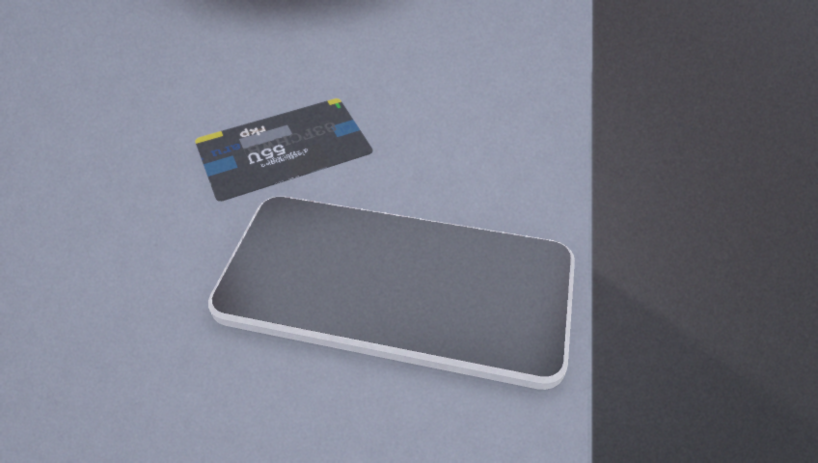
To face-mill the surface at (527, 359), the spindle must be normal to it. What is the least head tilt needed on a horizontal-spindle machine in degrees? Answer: 90
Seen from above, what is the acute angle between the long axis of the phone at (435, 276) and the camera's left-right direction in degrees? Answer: 13
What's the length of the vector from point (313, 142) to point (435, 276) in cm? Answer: 11.7
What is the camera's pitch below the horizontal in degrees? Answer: 49
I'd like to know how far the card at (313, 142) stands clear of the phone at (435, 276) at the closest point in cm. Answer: 1.5
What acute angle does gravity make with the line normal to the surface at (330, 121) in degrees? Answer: 0
